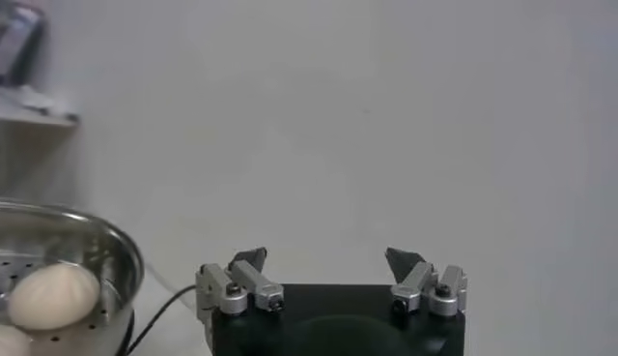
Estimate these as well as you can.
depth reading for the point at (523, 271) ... 13.5 inches
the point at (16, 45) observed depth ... 35.2 inches
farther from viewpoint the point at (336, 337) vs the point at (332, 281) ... the point at (332, 281)
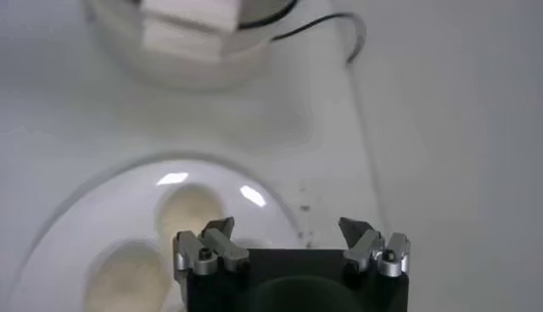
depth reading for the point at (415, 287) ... 16.8 inches
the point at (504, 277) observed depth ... 13.7 inches
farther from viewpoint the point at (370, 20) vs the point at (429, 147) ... the point at (370, 20)
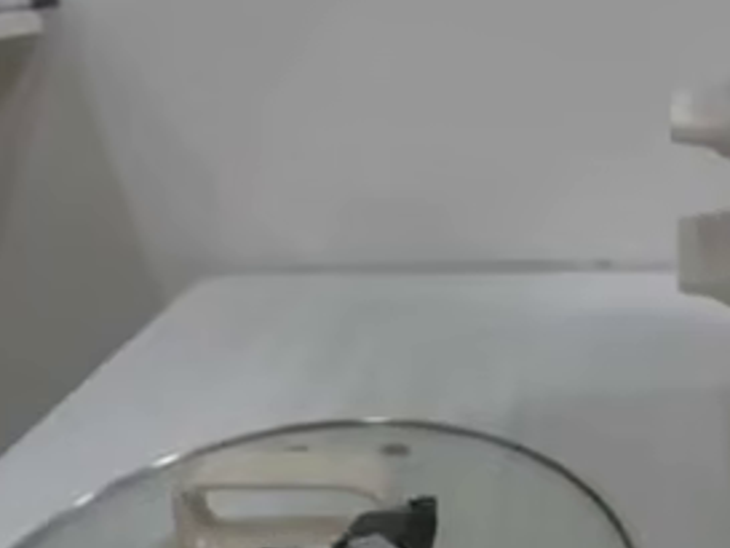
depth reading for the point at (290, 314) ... 26.8 inches
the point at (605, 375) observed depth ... 21.0 inches
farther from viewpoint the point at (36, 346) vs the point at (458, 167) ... the point at (36, 346)
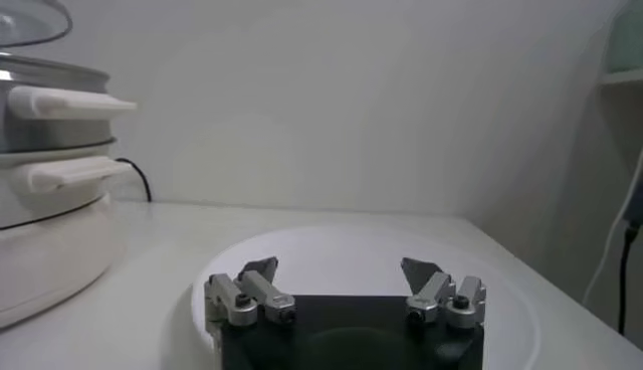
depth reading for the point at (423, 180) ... 26.4 inches
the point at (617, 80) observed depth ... 23.6 inches
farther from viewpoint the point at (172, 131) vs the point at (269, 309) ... the point at (172, 131)
